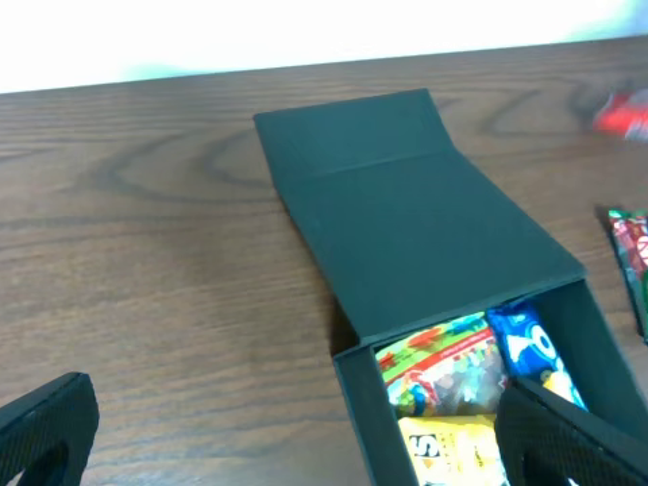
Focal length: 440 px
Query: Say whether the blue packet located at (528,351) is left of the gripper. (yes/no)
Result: no
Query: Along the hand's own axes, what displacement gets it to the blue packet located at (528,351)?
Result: 19.2cm right, 16.4cm down, 21.1cm forward
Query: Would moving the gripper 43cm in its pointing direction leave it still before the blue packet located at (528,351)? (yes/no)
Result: no
